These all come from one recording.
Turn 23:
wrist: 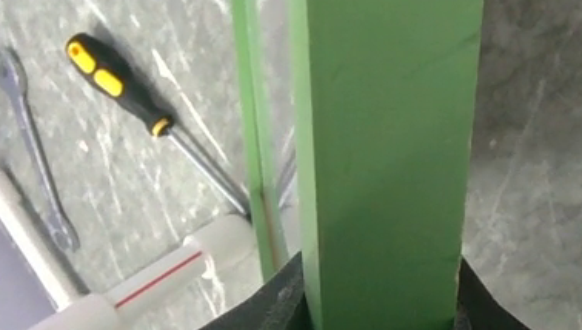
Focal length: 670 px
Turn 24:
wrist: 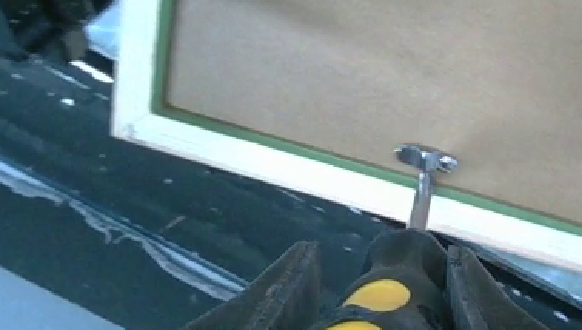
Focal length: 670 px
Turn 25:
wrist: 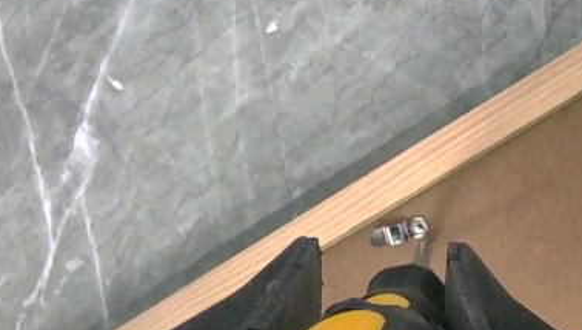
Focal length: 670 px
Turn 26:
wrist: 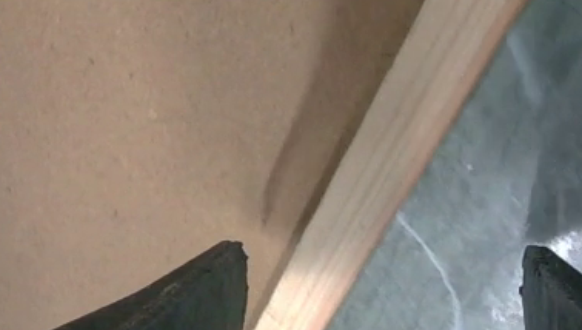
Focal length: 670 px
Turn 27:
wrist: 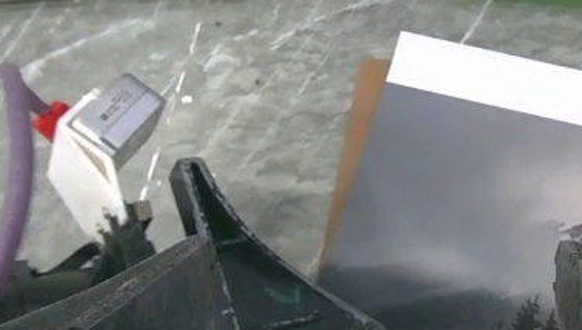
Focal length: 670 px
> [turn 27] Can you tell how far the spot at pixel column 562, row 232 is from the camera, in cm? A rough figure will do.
38
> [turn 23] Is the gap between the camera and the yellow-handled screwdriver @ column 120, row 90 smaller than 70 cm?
Yes.
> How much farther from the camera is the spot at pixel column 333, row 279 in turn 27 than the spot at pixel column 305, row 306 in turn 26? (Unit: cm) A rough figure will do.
23
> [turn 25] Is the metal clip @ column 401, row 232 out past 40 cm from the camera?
No.
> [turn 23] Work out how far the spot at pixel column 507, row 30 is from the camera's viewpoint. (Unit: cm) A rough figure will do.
30
